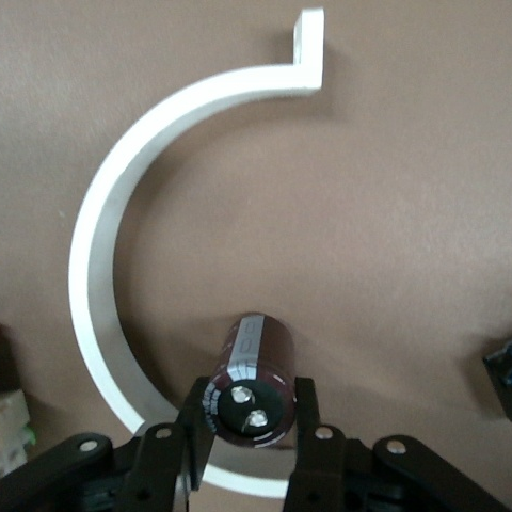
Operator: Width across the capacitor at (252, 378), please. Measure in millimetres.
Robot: ~26 millimetres.
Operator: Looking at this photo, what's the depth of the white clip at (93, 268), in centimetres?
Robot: ~14.9 centimetres.
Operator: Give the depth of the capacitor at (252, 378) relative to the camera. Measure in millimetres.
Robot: ~126 millimetres.
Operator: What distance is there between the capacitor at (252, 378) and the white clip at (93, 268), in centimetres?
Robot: ~7.2 centimetres.
